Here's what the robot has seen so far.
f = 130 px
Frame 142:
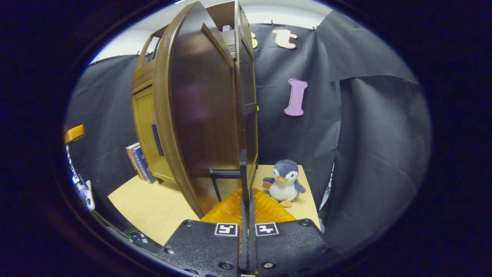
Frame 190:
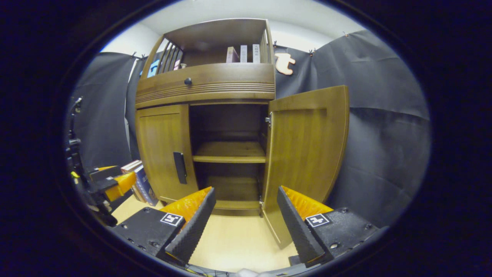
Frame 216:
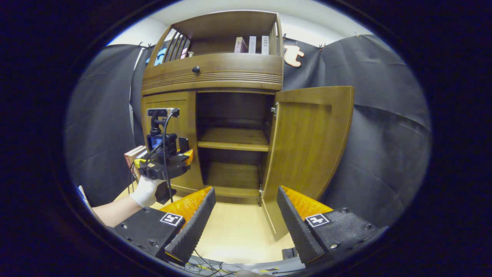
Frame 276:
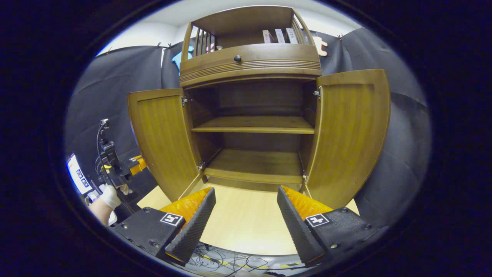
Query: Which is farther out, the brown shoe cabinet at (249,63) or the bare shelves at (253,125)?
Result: bare shelves
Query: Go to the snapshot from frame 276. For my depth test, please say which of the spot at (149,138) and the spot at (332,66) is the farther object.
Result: spot at (332,66)
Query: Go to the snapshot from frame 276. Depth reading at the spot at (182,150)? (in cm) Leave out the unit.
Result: 48.6
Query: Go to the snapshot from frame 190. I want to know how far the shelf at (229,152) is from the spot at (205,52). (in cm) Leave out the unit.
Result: 84.8
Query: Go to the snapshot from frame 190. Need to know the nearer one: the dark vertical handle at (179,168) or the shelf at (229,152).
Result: dark vertical handle
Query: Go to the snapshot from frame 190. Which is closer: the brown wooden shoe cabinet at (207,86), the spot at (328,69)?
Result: brown wooden shoe cabinet at (207,86)
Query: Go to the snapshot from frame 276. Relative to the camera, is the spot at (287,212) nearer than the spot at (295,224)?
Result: no
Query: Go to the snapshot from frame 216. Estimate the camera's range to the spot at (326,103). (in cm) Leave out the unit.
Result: 15.3
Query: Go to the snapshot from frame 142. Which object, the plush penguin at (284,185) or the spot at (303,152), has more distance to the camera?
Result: spot at (303,152)
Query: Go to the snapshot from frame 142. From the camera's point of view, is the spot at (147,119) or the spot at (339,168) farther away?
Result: spot at (339,168)
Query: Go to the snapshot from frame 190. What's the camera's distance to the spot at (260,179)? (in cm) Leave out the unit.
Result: 60.0
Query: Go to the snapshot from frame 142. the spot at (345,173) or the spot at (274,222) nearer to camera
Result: spot at (274,222)
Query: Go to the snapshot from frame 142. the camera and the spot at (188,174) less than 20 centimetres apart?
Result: yes
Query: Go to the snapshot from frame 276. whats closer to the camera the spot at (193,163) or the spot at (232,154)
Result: spot at (193,163)
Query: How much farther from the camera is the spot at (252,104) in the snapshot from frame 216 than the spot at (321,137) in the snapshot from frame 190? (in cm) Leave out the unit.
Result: 51.6
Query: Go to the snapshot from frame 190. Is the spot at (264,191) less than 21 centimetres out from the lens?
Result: no
